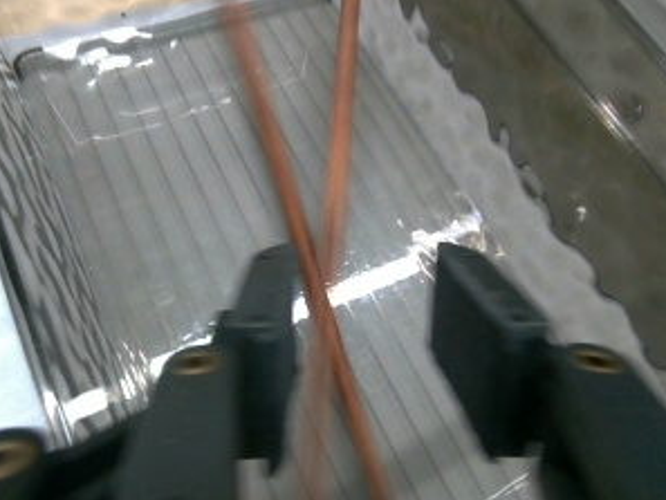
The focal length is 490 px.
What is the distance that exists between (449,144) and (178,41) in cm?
13.1

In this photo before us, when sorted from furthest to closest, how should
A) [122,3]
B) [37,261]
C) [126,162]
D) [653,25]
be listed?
1. [653,25]
2. [122,3]
3. [126,162]
4. [37,261]

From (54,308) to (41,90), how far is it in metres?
0.127

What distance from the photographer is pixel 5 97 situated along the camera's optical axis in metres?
0.164

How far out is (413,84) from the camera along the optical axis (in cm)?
20.8

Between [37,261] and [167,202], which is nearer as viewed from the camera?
[37,261]

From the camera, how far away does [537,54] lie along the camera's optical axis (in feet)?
0.491

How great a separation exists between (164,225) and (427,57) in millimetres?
123

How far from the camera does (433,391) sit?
0.565 ft

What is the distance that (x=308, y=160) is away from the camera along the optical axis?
203 millimetres

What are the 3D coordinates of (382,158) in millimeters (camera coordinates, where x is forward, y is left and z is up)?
(209, -21, 39)

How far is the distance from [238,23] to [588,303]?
0.193 meters

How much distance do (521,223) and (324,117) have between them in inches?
3.69

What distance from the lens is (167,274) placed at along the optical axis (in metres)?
0.174

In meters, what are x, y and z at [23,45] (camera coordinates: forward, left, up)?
(0.199, 0.130, 0.086)

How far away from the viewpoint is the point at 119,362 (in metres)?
0.159

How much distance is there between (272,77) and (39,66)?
0.322ft

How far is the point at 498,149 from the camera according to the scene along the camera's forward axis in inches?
7.00

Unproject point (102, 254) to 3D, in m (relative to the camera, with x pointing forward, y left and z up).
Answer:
(0.173, 0.083, -0.002)

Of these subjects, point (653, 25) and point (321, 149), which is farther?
point (653, 25)

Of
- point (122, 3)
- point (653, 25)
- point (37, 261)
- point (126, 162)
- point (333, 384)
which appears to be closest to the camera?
point (37, 261)

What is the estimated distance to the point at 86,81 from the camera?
0.662 ft
